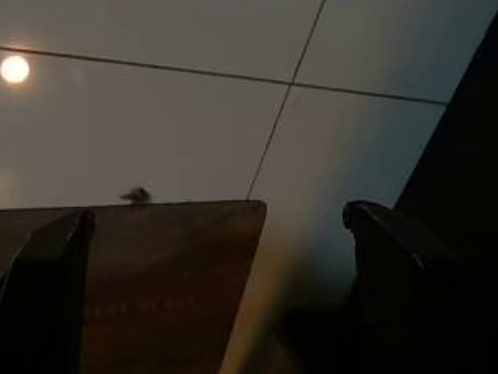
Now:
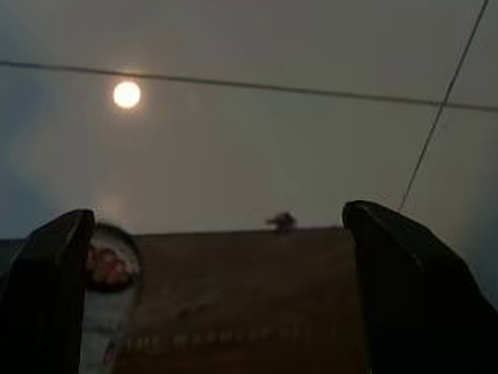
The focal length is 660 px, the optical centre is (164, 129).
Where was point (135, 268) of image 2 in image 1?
out of view
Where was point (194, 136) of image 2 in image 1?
[44, 111]
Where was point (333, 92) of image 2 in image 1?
[185, 69]
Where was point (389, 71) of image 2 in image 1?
[239, 50]
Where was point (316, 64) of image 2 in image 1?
[168, 41]
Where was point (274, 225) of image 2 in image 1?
[129, 200]
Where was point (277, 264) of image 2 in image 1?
[133, 239]
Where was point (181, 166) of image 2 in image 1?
[31, 141]
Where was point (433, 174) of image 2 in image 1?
[283, 151]
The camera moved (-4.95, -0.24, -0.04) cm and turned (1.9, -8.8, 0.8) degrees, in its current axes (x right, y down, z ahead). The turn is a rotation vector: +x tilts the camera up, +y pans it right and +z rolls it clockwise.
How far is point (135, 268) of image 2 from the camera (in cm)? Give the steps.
Match in image 1: out of view, so can't triangulate
Depth by eye ≈ 75.8 cm
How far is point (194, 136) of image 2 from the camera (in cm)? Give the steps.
Match in image 1: (44, 111)
Lens distortion: small
Without the rotation = (44, 111) rotated by (-1.9, 8.8, -0.8) degrees = (147, 134)
Shift in x = 147 - 194 = -47 px
Pixels from centre = 147 - 164 = -17 px
Depth = (focal length * move right - pixels from centre * move ahead) / shift = (660 * (-4.95) - (-17) * (-0.04)) / (-47) = (-3267 - 0.68) / (-47) = -3267.68 / (-47) = 69.5 cm
